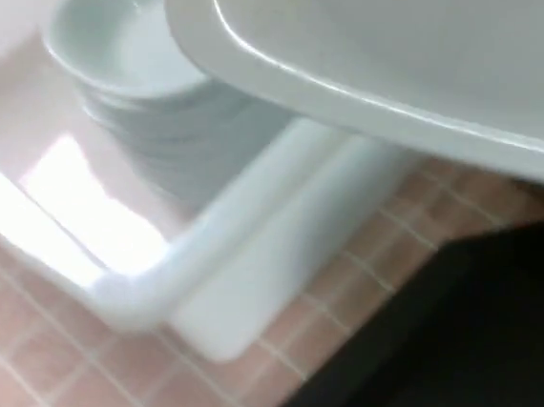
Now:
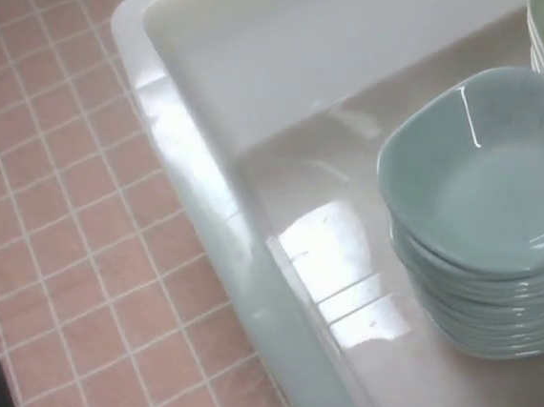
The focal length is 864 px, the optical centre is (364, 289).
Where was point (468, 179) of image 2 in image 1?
[140, 41]
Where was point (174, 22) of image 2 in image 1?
out of view
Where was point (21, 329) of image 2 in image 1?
out of view
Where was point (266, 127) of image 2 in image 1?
out of view
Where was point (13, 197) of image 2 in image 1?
out of view
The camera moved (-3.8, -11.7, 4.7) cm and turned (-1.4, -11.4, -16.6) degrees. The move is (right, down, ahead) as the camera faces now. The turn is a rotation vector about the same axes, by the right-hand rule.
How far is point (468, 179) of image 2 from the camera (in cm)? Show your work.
Match in image 1: (140, 41)
Lens distortion: small
With the camera's turn undone = (140, 41) rotated by (1.4, 11.4, 16.6) degrees = (394, -4)
Shift in y = -4 - 179 = -183 px
Pixels from centre = -4 - 289 = -293 px
Depth = (focal length * move down - pixels from centre * move ahead) / shift = (864 * (-11.7) - (-293) * 4.7) / (-183) = (-10108.8 - (-1377.1)) / (-183) = -8731.7 / (-183) = 47.7 cm
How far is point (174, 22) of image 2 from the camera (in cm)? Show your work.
Match in image 1: out of view, so can't triangulate
Depth by eye ≈ 55.0 cm
